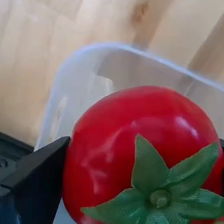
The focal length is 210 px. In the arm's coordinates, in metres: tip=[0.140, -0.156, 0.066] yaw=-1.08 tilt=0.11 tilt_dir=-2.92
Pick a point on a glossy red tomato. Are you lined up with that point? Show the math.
Glossy red tomato: at (143, 156)
Spot straight below the gripper: (131, 94)
Gap right in the picture ≈ 0.001 m
Gap up in the picture ≈ 0.022 m (measured parallel to the ground, though from here the point appears below the landing spot)
Picture right, in the arm's axes = (cos(yaw), sin(yaw)) = (cos(-1.08), sin(-1.08)) = (0.471, -0.882)
Picture up, in the arm's axes = (-sin(yaw), cos(yaw)) = (0.882, 0.471)
Move = gap right * picture right + gap up * picture up = 0.001 * (0.471, -0.882) + 0.022 * (0.882, 0.471) = (0.020, 0.009) m
Goal = tip + move = (0.140, -0.156) + (0.020, 0.009) = (0.160, -0.147) m
Length of the move = sqrt(0.020^2 + 0.009^2) = 0.022 m
Lined up (within 0.02 m)? 0.022 >= 0.02, so no
